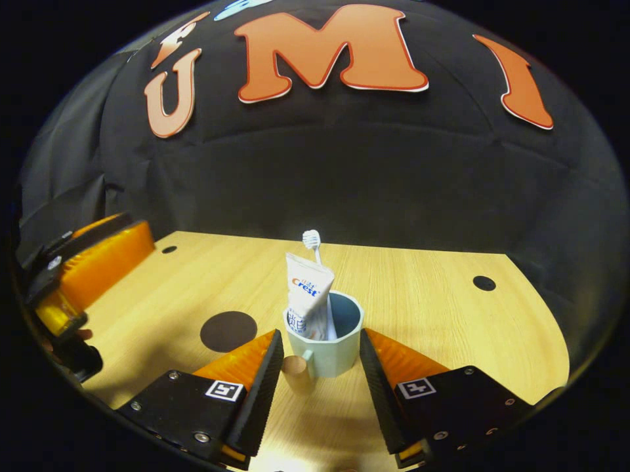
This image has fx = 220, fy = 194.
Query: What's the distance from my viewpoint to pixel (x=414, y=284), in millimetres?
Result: 338 mm
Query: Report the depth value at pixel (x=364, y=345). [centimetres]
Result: 12.4 cm
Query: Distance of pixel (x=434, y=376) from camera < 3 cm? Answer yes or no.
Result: no
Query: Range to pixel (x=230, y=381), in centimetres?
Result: 7.3 cm
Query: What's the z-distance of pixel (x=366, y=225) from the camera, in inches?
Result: 17.8 in
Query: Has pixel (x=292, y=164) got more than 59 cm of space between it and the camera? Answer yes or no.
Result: no
